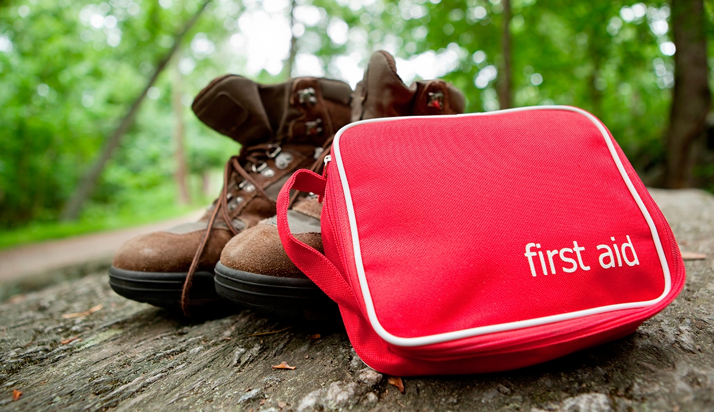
1. Need depth of the red first aid bag at column 483, row 240 from the camera. Report lengths in centimeters. Number only.
28.4
2. i need the depth for the white piping trim at column 500, row 325
Report lengths in centimeters. Number only.
26.3
3. How much distance separates the camera from the brown leather hiking boot at column 262, row 242 (centimeters)? Number only.
36.0
4. The boot toe cap at column 170, row 252 or the surface at column 377, row 316, farther from camera?
boot toe cap at column 170, row 252
5. How far away does the surface at column 622, row 186 sit from the point where this was shot (centimeters)? Number only.
32.0
6. Estimate the true distance between the brown leather hiking boot at column 262, row 242 and the boot toe cap at column 170, row 252. Report lengths in centimeters. Number only.
11.2
7. Relative to the camera, is the surface at column 323, row 94 farther off than the surface at column 465, row 202?
yep
